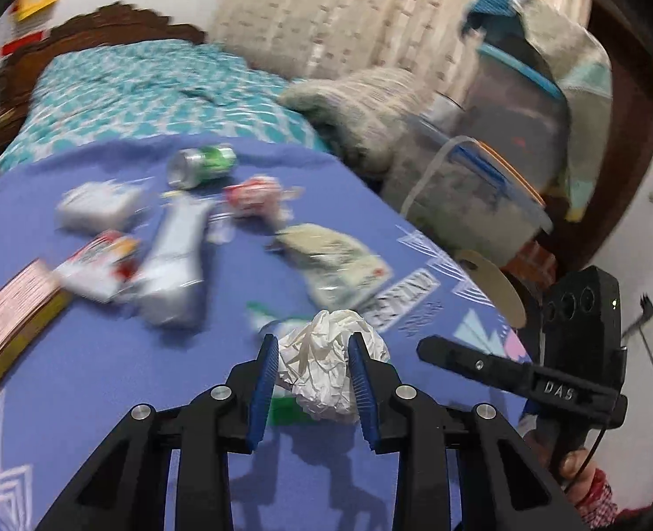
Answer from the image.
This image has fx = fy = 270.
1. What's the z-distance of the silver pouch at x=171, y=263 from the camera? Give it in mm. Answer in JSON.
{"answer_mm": 168}
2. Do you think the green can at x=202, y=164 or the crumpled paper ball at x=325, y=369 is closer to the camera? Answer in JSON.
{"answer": "crumpled paper ball"}
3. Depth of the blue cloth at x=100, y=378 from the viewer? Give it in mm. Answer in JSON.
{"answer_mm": 127}
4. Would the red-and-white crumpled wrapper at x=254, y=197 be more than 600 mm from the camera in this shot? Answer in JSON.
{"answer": false}
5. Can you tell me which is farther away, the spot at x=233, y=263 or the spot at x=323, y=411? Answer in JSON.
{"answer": "spot at x=233, y=263"}
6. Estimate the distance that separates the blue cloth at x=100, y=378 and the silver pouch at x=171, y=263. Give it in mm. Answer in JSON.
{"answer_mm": 102}
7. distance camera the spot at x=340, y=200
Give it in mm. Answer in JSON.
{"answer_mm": 460}
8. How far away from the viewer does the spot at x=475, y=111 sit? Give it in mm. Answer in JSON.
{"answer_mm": 531}
